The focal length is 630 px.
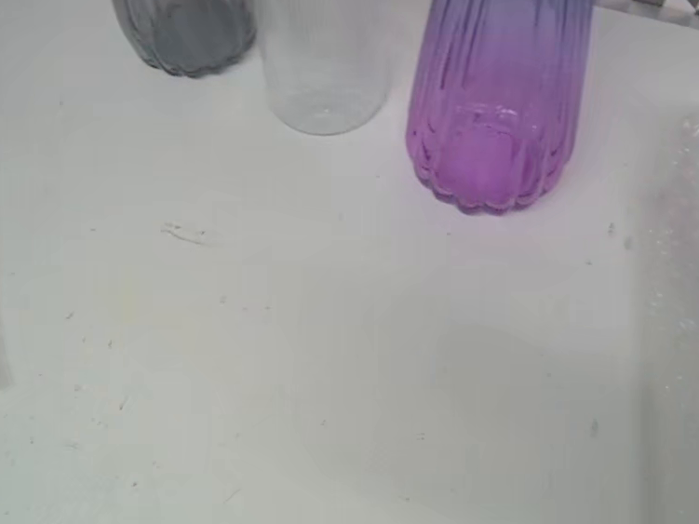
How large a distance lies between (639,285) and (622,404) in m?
0.075

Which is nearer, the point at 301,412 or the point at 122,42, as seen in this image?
the point at 301,412

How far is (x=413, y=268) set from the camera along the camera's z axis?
390mm

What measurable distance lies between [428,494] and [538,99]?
0.200m

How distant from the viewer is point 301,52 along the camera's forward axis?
1.299 feet

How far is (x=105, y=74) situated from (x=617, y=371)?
40.1 cm

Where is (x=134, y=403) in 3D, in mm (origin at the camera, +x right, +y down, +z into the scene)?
(-121, 75, 343)

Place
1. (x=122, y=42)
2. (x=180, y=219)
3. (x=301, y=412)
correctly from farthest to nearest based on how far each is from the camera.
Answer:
(x=122, y=42), (x=180, y=219), (x=301, y=412)

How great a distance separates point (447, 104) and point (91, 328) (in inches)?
9.38

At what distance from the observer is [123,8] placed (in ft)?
1.422

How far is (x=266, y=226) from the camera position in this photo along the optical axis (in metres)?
0.404

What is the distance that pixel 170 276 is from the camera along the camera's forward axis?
1.259ft

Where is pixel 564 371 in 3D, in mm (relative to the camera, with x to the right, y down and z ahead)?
(122, 59, 356)

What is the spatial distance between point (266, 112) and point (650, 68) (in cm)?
28.3

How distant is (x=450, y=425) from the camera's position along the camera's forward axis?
0.340 meters

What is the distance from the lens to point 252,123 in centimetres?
44.8

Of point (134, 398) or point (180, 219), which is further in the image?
point (180, 219)

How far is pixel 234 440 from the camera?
0.334m

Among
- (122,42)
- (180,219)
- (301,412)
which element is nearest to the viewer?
(301,412)

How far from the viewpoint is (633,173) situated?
1.407 ft

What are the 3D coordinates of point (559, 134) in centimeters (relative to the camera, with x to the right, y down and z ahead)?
(11.8, -6.6, 36.3)
